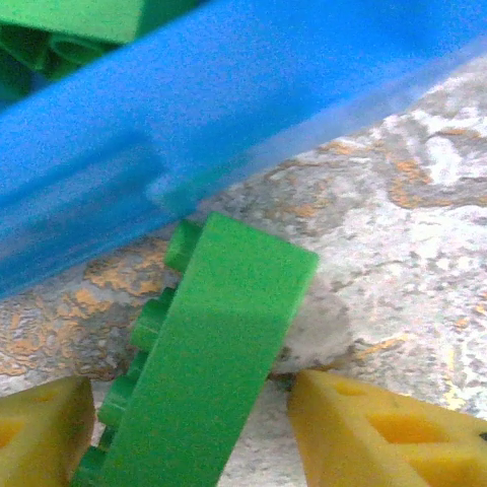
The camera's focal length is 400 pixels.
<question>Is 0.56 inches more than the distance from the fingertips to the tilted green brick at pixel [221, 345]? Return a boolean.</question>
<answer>False</answer>
